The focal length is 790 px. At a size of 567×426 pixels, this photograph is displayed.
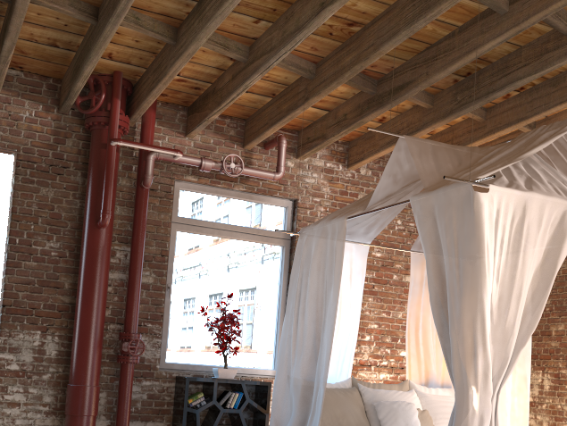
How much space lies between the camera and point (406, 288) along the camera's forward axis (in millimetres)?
8429

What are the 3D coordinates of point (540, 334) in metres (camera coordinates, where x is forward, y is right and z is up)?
(8.67, 2.87, -1.35)

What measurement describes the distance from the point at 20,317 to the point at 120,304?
0.86 meters

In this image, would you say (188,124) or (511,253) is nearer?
(511,253)

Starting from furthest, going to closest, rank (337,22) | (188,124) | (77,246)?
(188,124) → (77,246) → (337,22)

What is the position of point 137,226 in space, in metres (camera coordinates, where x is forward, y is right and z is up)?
(7.00, -1.29, -0.12)

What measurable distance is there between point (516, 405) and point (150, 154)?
12.5ft

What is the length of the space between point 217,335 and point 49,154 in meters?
2.18

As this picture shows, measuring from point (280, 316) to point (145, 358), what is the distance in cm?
146

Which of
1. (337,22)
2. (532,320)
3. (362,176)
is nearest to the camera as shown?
(532,320)

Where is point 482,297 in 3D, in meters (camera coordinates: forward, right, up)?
(4.39, 1.12, -0.47)

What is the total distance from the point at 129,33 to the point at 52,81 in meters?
1.25

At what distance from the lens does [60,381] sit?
673 centimetres

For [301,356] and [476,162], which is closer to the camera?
[476,162]

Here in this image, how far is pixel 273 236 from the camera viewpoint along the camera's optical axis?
312 inches

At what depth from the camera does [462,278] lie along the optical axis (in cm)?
451

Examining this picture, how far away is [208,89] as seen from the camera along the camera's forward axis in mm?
7143

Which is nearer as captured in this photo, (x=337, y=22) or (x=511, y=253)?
(x=511, y=253)

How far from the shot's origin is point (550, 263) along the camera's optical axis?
4693mm

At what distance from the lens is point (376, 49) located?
5.73 m

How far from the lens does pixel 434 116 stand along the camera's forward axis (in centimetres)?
703

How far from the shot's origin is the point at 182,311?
7401 millimetres

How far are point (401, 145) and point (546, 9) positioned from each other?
49.6 inches
